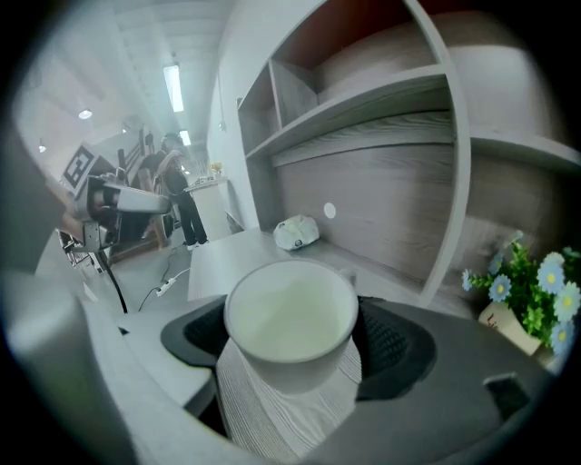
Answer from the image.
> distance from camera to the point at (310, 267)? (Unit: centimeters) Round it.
It's about 9 cm away.
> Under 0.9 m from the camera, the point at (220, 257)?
Yes.
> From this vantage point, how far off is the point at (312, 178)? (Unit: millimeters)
Roughly 438 mm from the viewpoint.
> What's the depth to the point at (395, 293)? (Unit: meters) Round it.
I'd say 0.23 m.
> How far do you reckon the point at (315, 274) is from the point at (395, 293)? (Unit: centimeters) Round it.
Best guess: 27 cm.
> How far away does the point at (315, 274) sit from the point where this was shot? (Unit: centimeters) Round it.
9 cm.
